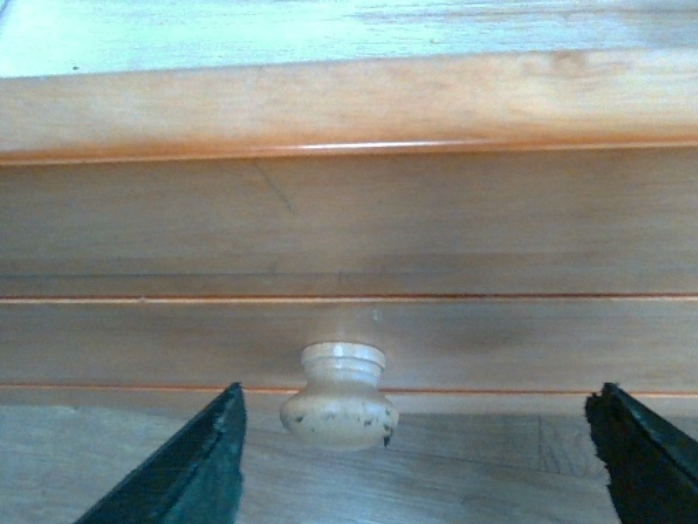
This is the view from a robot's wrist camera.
- Find the depth of the spot at pixel (295, 85).
- 6.0cm
- What is the depth value of the spot at pixel (45, 391)?
- 16.2cm
- The spot at pixel (222, 216) is how far from the camera?
- 7.0cm
- distance camera the spot at pixel (159, 34)
- 22.9cm
- How far is the spot at pixel (630, 273) from where the picture was taken?
- 7.7cm
- Could you figure out which of the spot at pixel (405, 211) and the spot at pixel (543, 473) is farther away?
- the spot at pixel (543, 473)
